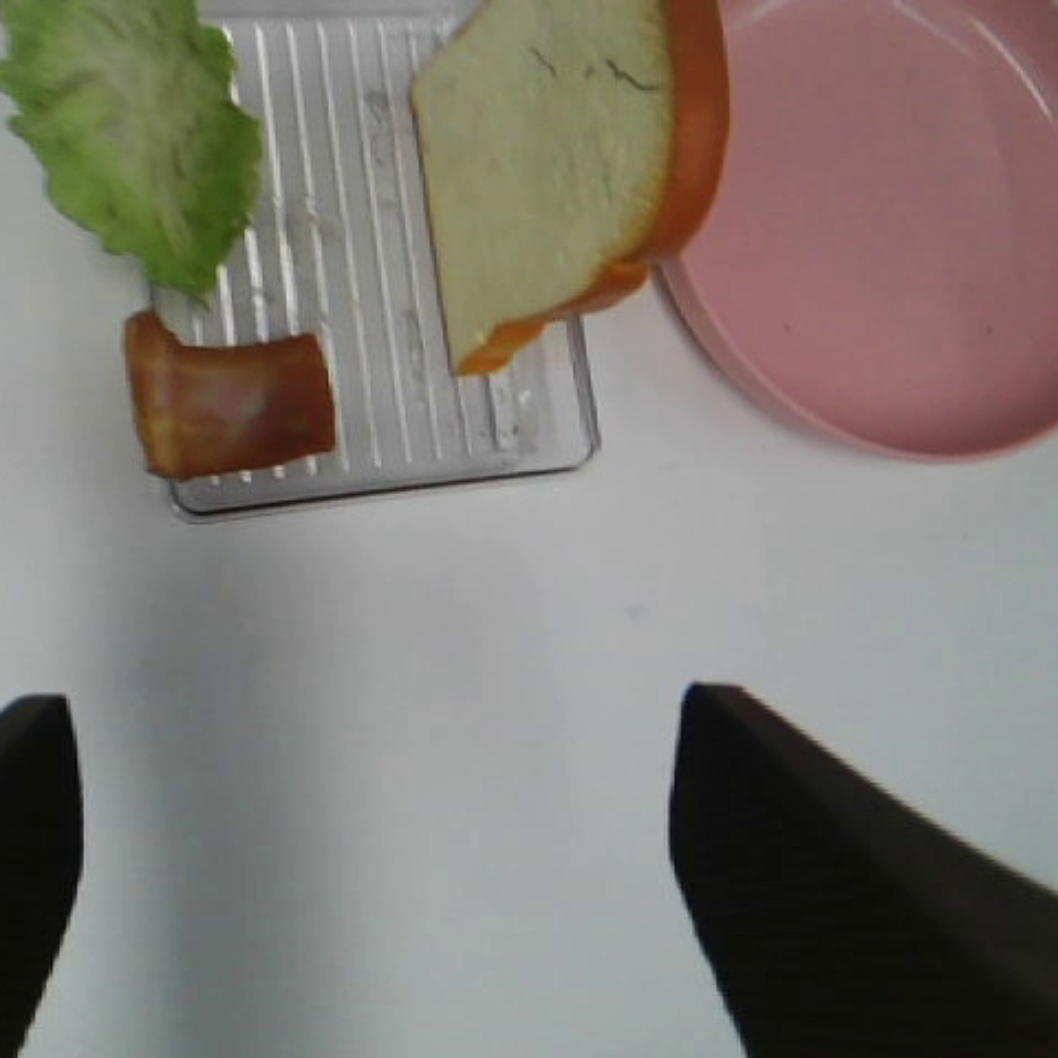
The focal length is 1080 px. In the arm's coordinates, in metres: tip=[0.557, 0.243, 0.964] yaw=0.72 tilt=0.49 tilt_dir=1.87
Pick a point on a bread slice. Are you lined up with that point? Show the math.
Bread slice: at (569, 115)
Where the gripper would land: (201, 634)
Offset right in the picture ≈ 0.089 m
Offset up in the picture ≈ 0.145 m
Picture right, in the arm's axes = (cos(yaw), sin(yaw)) = (cos(0.72), sin(0.72)) = (0.752, 0.659)
Picture up, in the arm's axes = (-sin(yaw), cos(yaw)) = (-0.659, 0.752)
Move = offset right × picture right + offset up × picture up = 0.089 × (0.752, 0.659) + 0.145 × (-0.659, 0.752) = (-0.029, 0.168) m
New position = tip + move = (0.557, 0.243) + (-0.029, 0.168) = (0.528, 0.411) m
Length of the move = √((-0.029)² + 0.168²) = 0.170 m
Lined up (within 0.02 m)? 0.170 ≥ 0.02, so no
